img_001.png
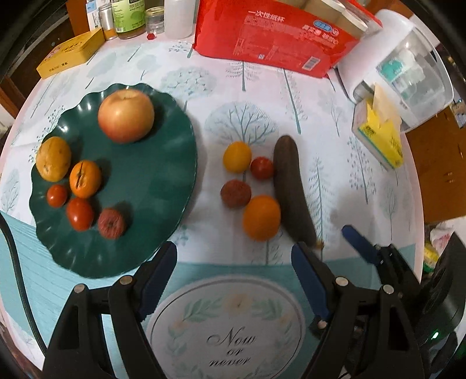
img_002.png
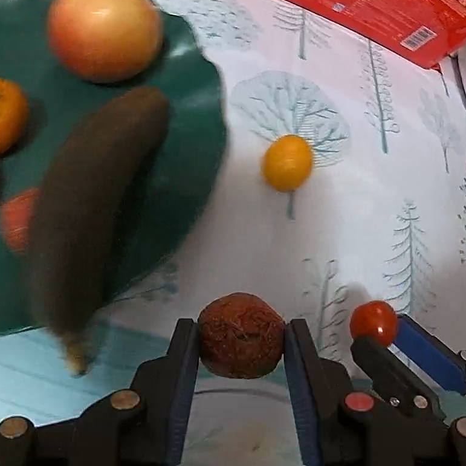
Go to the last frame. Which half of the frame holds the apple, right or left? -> left
